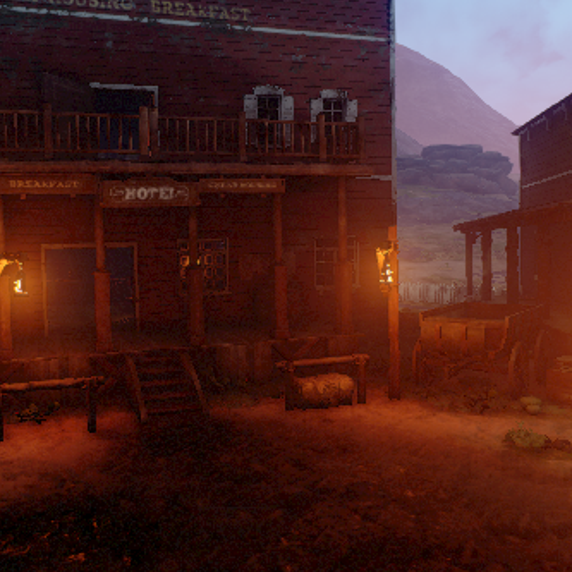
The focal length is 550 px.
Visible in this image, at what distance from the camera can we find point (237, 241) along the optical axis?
15030 mm

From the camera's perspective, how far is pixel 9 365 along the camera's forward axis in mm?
10250

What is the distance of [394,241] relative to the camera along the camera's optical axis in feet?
36.5

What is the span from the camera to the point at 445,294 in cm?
2954

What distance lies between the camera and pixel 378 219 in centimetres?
1687

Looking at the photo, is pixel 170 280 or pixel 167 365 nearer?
pixel 167 365

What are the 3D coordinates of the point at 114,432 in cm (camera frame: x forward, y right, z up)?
(900, -292, -248)

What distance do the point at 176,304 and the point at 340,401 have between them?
219 inches

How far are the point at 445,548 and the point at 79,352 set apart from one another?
7.68m

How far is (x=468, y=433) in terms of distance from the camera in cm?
941

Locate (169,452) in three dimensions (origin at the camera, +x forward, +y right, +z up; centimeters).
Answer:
(818, -179, -252)

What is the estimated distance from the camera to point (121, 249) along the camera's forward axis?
25.1 metres

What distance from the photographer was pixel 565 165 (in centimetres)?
1834

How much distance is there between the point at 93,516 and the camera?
611 centimetres

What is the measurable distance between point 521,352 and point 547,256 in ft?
16.0

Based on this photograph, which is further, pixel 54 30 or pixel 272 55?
pixel 272 55

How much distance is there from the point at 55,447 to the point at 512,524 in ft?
20.4

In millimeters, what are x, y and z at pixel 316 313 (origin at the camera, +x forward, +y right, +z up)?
(16179, 788, -784)

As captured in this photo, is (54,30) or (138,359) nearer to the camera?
(138,359)

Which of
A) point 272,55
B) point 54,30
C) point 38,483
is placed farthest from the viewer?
point 272,55

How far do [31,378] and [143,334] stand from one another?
136 inches

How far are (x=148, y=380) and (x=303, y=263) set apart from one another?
242 inches

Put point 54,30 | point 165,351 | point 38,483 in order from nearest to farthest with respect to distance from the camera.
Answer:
point 38,483, point 165,351, point 54,30
